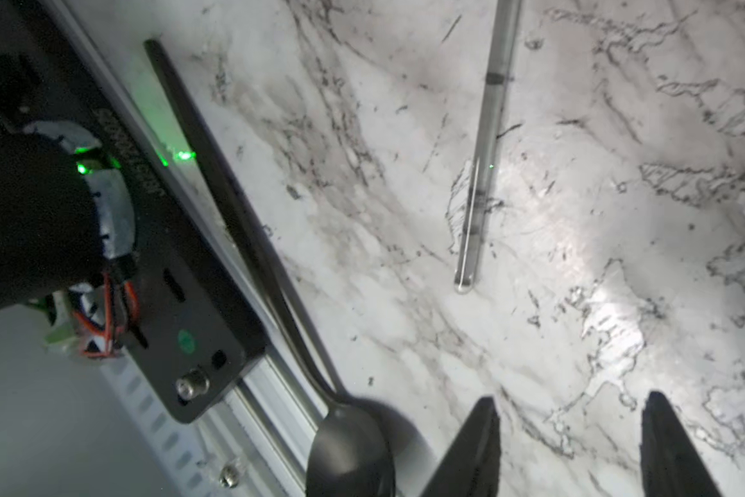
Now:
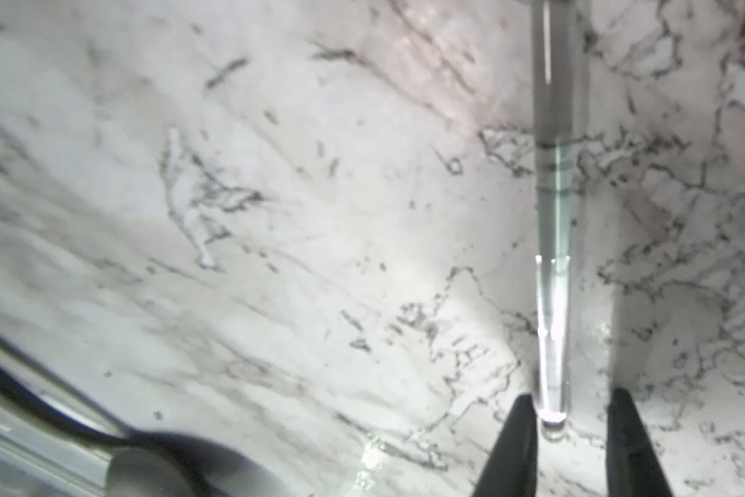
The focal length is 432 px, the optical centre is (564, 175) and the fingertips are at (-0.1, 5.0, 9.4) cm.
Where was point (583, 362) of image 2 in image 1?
[693, 346]
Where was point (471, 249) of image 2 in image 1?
[624, 245]
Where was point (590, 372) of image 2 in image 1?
[698, 356]
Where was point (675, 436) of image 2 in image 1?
out of view
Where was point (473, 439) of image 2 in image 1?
[599, 423]
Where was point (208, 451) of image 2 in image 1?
[393, 420]
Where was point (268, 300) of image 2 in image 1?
[483, 280]
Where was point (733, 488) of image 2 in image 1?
out of view
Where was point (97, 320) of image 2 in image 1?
[368, 291]
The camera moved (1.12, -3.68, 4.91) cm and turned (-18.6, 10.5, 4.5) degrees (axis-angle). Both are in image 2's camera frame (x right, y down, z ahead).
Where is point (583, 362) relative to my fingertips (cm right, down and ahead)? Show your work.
Same point in image 1: (693, 346)
Lens distortion: small
Corrected for the turn = (693, 346) rotated by (18.6, -10.5, -4.5) degrees = (611, 188)
Disparity in y = 188 - 362 = -174 px
Pixels from centre = 188 - 175 = 13 px
Depth = (focal length × move down - pixels from centre × move ahead) / disparity = (432 × (-3.68) - 13 × 4.91) / (-174) = (-1589.76 - 63.83) / (-174) = -1653.59 / (-174) = 9.5 cm
Right of the camera ≈ 0.4 cm
Down from the camera ≈ 3.9 cm
Offset = (right, down, depth) - fingertips = (0.4, 3.9, 9.5) - (-0.1, 5.0, 9.4) = (0.5, -1.1, 0.1) cm
Would the fingertips close on that exact spot? maybe
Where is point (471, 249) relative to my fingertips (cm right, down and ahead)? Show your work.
Same point in image 1: (624, 245)
Lens distortion: small
Corrected for the turn = (624, 245) rotated by (18.6, -10.5, -4.5) degrees = (544, 101)
Disparity in y = 101 - 249 = -148 px
Pixels from centre = 101 - 175 = -74 px
Depth = (focal length × move down - pixels from centre × move ahead) / disparity = (432 × (-3.68) - (-74) × 4.91) / (-148) = (-1589.76 - (-363.34)) / (-148) = -1226.42 / (-148) = 8.3 cm
Right of the camera = (x - centre x) × depth / focal length = (471 - 564) × 8.3 / 432 = -1.8 cm
Down from the camera = (y - centre y) × depth / focal length = (249 - 175) × 8.3 / 432 = 1.4 cm
Offset = (right, down, depth) - fingertips = (-1.8, 1.4, 8.3) - (-0.1, 5.0, 9.4) = (-1.7, -3.6, -1.1) cm
Would the fingertips close on that exact spot? no
